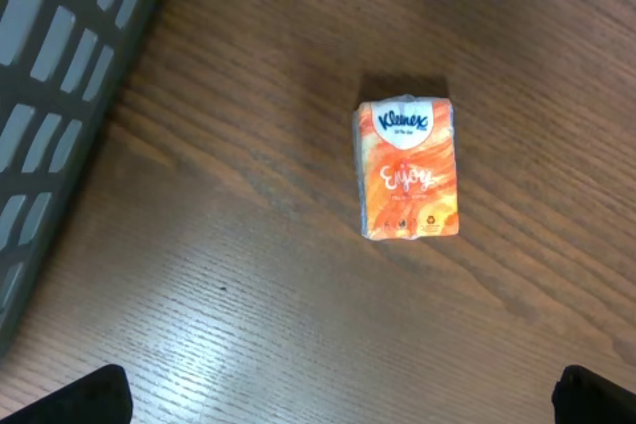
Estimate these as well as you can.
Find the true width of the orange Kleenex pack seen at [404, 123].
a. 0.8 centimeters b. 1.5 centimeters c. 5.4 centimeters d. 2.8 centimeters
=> c
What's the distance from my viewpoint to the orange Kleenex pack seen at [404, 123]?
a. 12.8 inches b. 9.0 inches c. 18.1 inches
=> b
